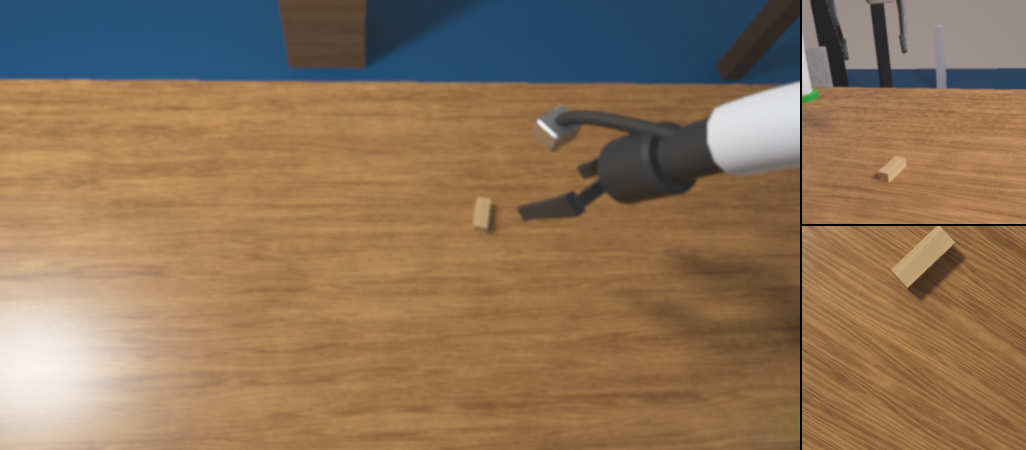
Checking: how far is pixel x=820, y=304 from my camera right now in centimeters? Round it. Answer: 26
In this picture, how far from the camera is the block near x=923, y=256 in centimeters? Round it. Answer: 25
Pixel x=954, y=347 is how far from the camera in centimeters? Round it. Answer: 27
